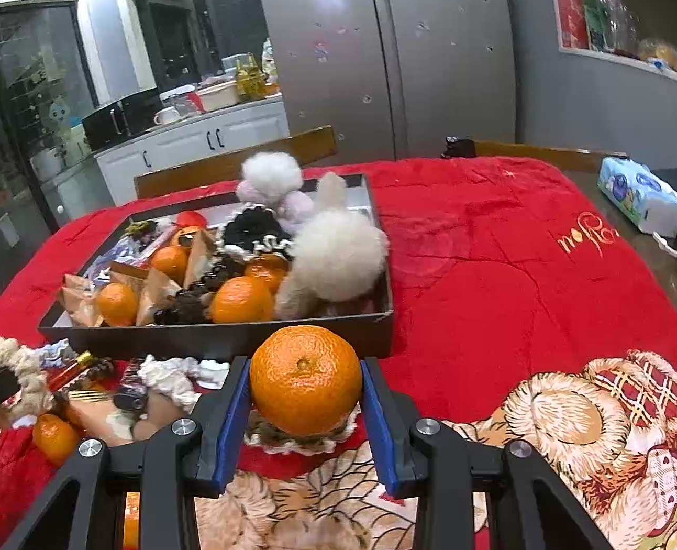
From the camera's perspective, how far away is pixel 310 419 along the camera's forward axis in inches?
3.75

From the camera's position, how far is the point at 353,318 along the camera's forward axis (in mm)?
175

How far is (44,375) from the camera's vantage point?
5.13 inches

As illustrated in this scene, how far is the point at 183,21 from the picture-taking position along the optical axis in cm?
143.1

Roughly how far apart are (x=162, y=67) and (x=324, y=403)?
2403mm

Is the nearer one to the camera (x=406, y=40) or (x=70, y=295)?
(x=70, y=295)

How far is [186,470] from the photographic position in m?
0.06

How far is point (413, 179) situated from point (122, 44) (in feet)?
7.55

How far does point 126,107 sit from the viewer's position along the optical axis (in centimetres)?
137.7

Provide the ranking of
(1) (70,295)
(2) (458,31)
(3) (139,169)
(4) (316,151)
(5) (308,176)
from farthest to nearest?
1. (3) (139,169)
2. (2) (458,31)
3. (4) (316,151)
4. (5) (308,176)
5. (1) (70,295)

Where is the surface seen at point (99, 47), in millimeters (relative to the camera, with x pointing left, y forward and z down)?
(1601, 1352, -1629)

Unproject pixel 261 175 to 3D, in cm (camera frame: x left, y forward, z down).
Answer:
(6.5, 26.4, -8.7)

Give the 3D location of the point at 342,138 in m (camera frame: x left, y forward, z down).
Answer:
(-0.024, 1.146, -0.517)

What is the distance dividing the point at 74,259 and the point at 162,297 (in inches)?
12.57

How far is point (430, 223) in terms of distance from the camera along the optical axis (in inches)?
12.20

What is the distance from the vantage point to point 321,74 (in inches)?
39.00

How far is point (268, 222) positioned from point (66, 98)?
90.25 inches

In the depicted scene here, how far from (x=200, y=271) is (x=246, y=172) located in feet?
0.32

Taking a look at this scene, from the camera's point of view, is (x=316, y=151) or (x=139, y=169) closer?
(x=316, y=151)

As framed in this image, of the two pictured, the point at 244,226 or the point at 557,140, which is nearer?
the point at 244,226

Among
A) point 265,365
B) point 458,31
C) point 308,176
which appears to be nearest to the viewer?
point 265,365

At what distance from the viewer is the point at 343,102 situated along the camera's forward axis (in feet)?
3.47

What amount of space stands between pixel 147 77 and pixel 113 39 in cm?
43.8
